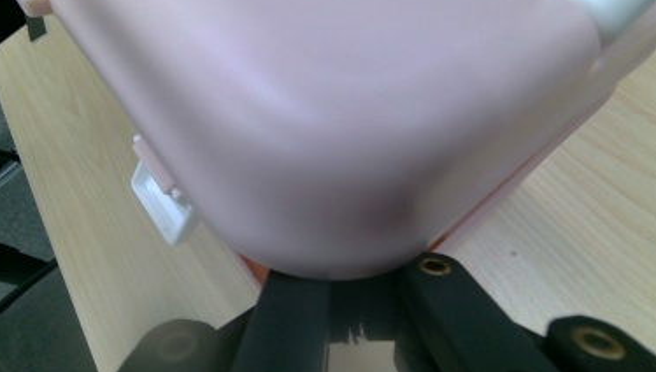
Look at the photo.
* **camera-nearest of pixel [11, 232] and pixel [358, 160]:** Pixel [358, 160]
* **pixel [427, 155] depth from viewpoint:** 6.5 cm
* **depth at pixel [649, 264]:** 22.7 cm
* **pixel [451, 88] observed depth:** 6.7 cm
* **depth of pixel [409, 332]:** 7.6 cm
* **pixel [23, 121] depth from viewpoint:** 37.0 cm
